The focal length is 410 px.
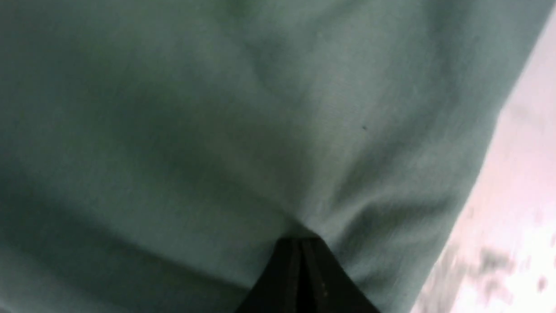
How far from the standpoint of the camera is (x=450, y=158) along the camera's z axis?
11.4 cm

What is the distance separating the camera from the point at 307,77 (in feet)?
0.352

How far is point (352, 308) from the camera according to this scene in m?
0.079

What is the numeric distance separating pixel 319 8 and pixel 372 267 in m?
0.072

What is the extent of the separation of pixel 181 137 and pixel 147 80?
0.64 inches

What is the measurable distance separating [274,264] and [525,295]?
78 mm

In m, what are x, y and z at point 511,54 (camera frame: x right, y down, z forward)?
(0.063, -0.027, 0.109)

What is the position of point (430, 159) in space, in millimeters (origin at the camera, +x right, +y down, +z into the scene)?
(42, 1, 113)

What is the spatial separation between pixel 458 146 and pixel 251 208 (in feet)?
0.197

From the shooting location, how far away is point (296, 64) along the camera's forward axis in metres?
0.106

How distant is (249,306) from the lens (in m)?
0.081

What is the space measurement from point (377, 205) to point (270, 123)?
38 mm

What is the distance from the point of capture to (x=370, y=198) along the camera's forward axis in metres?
0.114

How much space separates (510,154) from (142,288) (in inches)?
4.26

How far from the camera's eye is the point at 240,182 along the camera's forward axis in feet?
0.365

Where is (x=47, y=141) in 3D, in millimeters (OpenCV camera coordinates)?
(-56, -4, 101)

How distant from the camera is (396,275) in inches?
4.68

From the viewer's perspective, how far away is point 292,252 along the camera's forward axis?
10.5 cm
